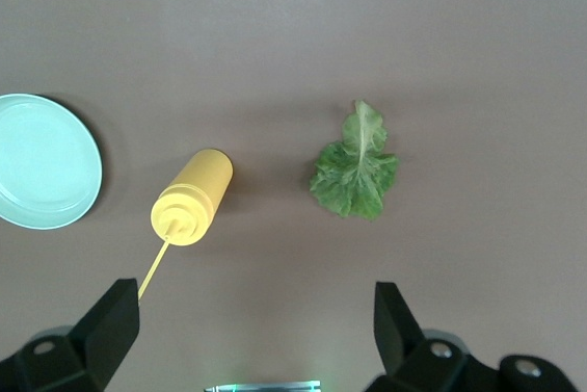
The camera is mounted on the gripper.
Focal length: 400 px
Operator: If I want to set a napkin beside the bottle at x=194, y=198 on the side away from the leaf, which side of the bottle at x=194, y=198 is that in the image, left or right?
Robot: Left.
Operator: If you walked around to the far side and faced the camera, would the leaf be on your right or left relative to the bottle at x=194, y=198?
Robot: Left.
